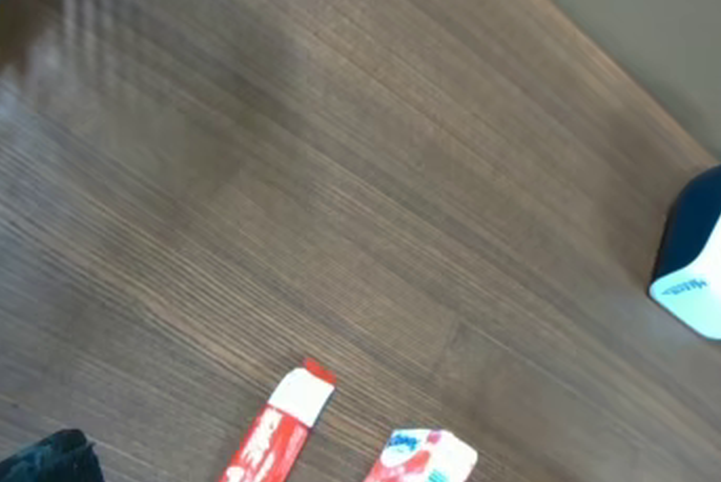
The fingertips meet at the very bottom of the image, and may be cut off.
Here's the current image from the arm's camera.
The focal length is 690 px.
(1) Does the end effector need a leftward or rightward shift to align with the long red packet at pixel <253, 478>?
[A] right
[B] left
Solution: [B] left
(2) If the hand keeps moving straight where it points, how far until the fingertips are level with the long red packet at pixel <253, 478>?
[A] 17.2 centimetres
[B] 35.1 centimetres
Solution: [A] 17.2 centimetres
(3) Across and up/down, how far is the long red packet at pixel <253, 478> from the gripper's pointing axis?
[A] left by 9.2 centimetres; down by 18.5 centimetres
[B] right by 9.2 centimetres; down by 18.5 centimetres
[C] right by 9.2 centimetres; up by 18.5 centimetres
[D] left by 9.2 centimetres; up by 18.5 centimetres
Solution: [A] left by 9.2 centimetres; down by 18.5 centimetres
